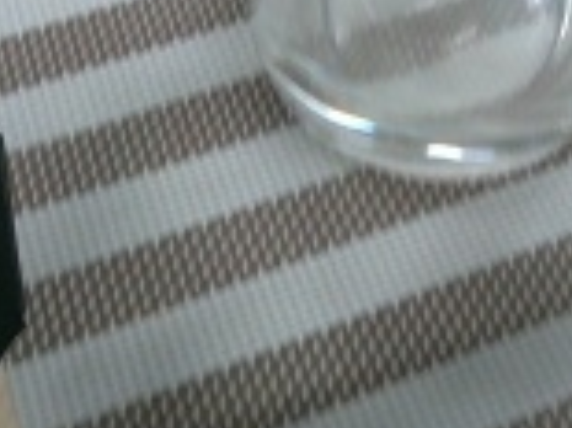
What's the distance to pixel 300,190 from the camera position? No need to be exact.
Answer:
5 inches
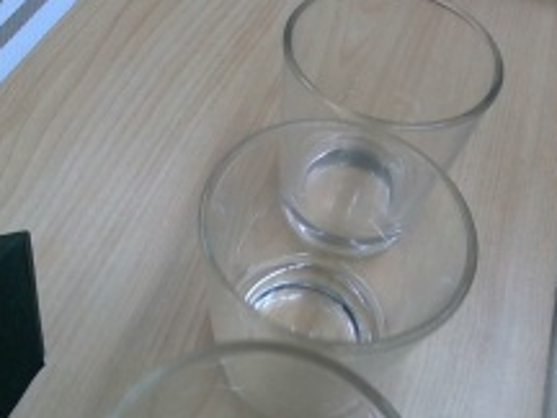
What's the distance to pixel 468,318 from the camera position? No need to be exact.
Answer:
9 inches
